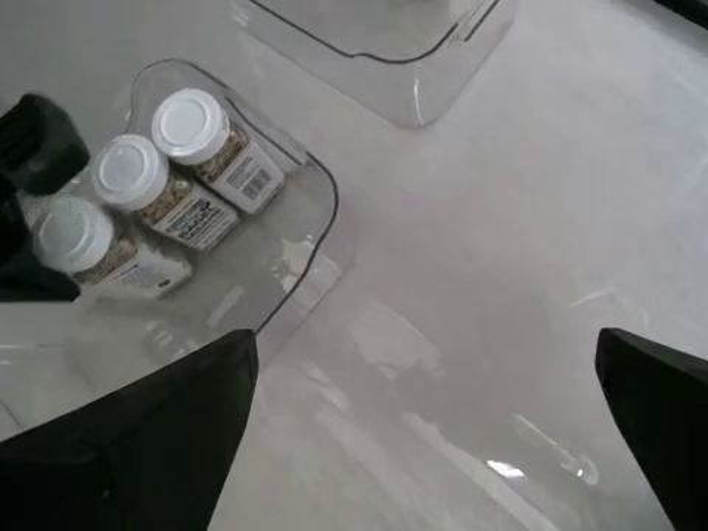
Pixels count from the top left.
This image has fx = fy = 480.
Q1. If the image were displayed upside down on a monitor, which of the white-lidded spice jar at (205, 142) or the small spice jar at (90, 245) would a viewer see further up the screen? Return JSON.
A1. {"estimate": "the small spice jar"}

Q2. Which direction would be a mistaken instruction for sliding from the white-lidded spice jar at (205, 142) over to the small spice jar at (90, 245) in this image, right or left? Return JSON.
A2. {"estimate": "right"}

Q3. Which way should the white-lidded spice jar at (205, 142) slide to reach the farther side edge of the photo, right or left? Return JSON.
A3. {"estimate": "right"}

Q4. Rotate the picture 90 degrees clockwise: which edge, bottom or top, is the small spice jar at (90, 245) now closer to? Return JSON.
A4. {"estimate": "top"}

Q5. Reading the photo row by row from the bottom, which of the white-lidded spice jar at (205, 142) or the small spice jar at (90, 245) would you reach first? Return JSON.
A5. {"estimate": "the small spice jar"}

